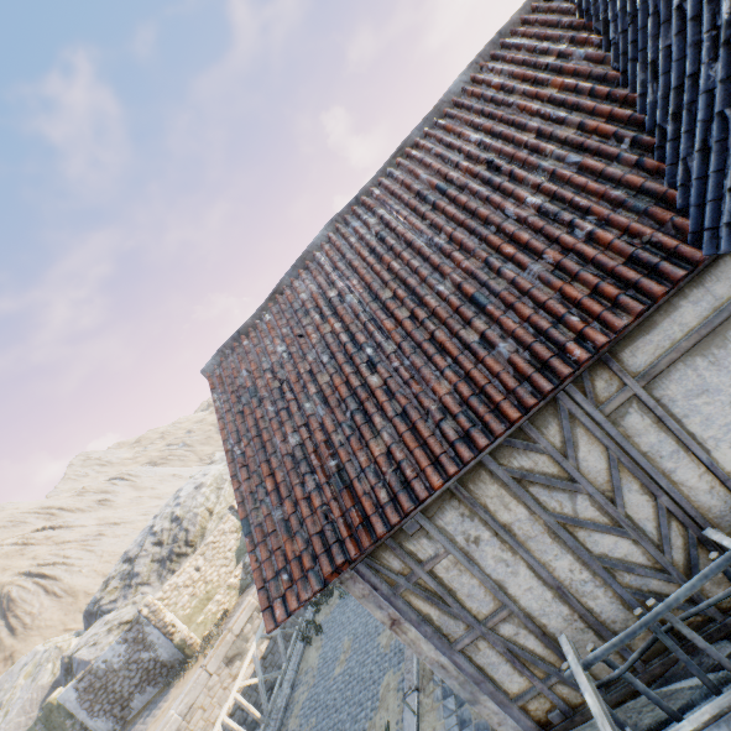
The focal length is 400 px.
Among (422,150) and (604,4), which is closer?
(604,4)

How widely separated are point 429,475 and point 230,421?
3.51m

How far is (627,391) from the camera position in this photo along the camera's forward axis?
3419 mm

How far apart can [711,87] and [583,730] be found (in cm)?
583

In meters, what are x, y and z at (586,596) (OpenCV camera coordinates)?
(2.17, 2.26, 3.87)

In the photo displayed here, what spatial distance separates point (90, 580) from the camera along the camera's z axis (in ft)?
151

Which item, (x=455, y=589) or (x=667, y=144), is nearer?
(x=667, y=144)

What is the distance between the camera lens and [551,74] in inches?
185

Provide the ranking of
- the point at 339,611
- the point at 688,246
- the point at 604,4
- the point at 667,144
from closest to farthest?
the point at 688,246
the point at 667,144
the point at 604,4
the point at 339,611

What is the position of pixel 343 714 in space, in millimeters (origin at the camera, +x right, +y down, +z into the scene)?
(-397, 6222, 7144)

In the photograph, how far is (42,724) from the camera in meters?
18.0

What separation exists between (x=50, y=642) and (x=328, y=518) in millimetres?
33230

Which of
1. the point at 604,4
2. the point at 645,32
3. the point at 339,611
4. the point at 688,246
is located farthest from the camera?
the point at 339,611

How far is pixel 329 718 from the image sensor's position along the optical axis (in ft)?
24.2

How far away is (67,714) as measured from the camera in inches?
704

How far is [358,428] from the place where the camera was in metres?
4.49

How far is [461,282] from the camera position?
4.30 meters

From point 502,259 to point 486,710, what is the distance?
481cm

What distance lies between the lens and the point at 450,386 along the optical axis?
3976mm

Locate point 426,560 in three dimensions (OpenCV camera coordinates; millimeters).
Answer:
(609, 1961, 3995)

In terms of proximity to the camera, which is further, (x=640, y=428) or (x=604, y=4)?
(x=604, y=4)

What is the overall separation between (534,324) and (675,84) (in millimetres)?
2218

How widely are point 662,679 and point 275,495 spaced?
172 inches
